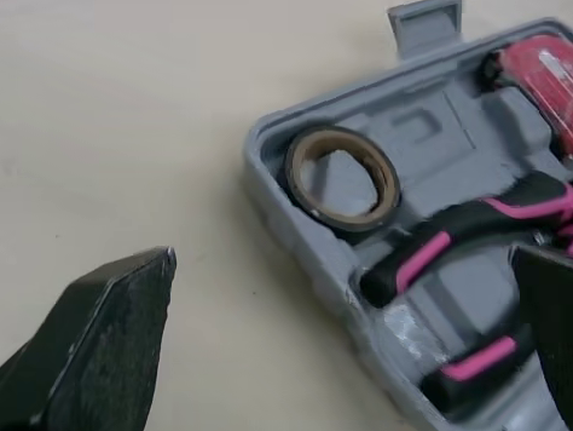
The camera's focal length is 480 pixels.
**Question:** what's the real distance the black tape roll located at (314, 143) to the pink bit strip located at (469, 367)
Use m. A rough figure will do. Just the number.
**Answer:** 0.09

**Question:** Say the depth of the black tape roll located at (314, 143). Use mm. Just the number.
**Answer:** 170

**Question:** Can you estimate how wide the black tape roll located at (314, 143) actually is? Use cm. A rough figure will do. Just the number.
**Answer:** 4

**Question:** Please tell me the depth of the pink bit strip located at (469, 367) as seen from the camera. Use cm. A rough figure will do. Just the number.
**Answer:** 15

